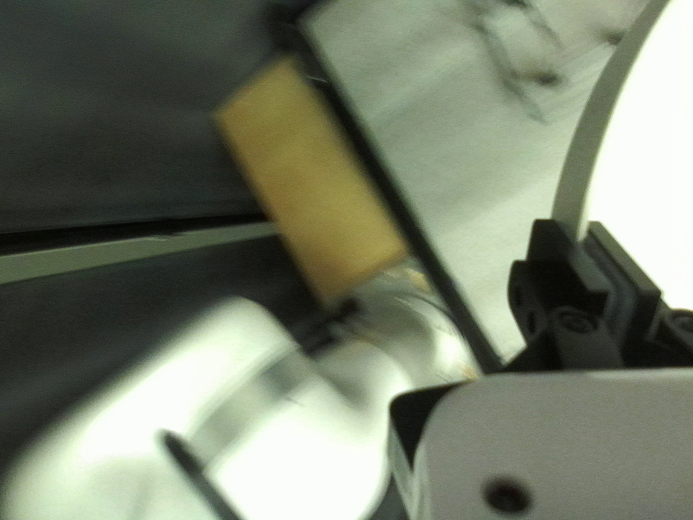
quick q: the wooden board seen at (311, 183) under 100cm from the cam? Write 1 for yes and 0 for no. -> 1
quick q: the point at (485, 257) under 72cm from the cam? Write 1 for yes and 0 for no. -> 1
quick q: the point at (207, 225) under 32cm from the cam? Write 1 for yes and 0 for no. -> 0
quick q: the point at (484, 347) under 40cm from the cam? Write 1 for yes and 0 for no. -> 0
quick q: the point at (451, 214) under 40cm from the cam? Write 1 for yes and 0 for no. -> 0
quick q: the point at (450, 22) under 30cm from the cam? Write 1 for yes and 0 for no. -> 0
